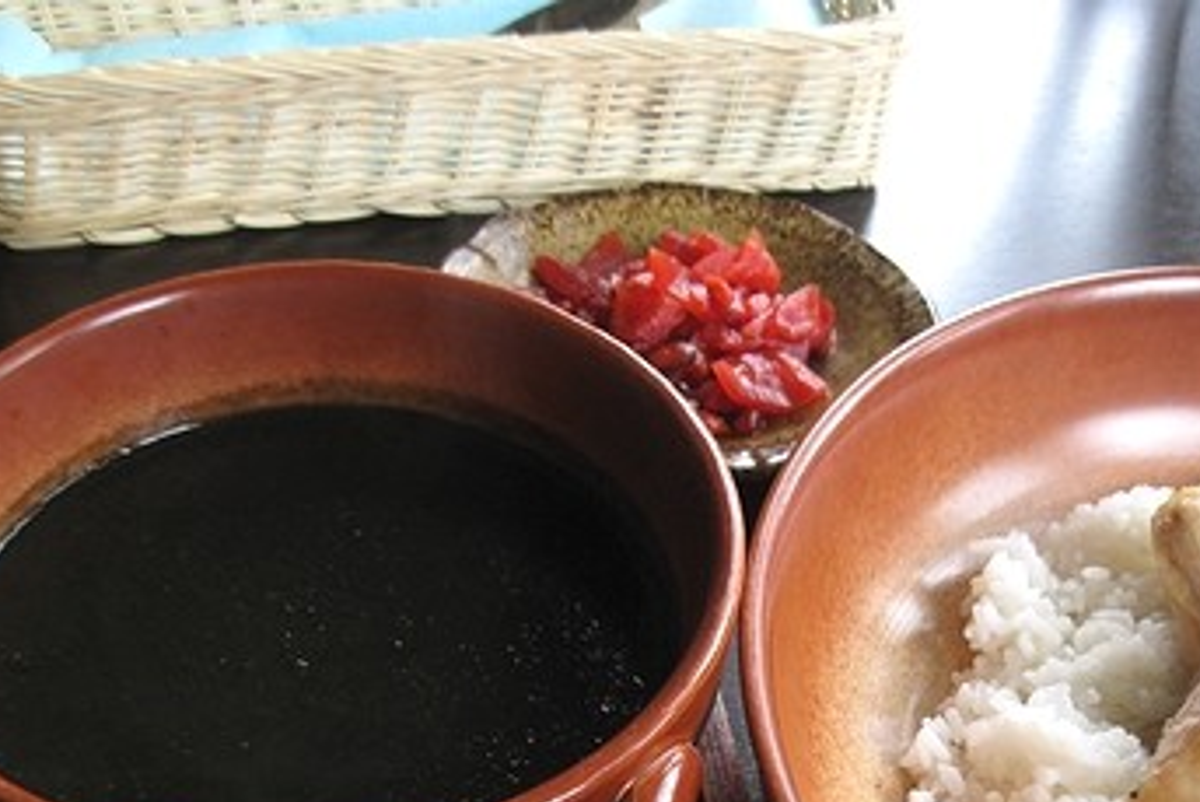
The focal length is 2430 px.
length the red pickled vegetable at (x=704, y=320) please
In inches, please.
I'd guess 3.0 in.
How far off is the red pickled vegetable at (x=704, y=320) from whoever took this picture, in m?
Estimated at 0.589 m.
